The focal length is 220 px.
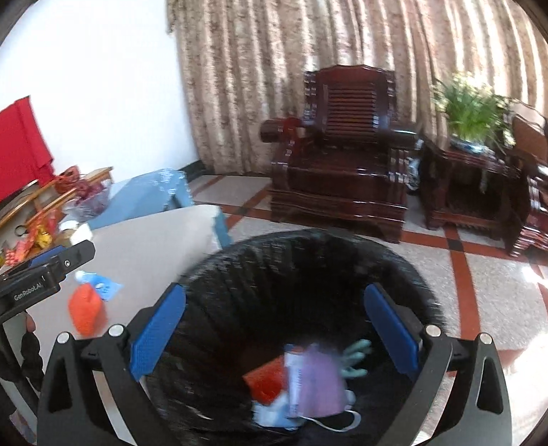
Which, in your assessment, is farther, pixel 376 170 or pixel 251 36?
pixel 251 36

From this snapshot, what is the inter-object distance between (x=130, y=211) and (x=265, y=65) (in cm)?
175.0

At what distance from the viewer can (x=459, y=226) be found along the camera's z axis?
105.7cm

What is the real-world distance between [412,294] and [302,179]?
1006 millimetres

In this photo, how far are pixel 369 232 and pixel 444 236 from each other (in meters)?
0.496

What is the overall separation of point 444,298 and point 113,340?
40.91 inches

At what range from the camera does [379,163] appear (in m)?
1.121

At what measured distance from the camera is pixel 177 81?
6.680 feet

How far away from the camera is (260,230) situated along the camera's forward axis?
1.340 meters

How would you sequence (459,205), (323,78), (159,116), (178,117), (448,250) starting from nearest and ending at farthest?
(448,250), (459,205), (323,78), (159,116), (178,117)

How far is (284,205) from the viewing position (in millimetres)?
1307

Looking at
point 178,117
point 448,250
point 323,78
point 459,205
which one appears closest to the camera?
point 448,250

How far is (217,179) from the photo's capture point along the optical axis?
2311 millimetres

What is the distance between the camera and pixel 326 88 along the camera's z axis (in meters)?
1.416

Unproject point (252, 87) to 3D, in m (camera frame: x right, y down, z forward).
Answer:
(-0.203, -1.267, 1.776)

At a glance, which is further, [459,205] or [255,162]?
[255,162]

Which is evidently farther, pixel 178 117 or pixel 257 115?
pixel 178 117

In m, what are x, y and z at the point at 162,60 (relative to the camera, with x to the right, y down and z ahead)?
(-1.271, -1.848, 1.750)

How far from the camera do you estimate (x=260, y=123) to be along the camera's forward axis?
192.5cm

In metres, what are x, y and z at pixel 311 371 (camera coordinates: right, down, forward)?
(0.065, 0.261, 0.320)

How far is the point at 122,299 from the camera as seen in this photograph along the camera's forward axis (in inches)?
11.36

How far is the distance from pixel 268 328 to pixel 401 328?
0.335 meters

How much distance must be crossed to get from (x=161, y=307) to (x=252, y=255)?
244 millimetres
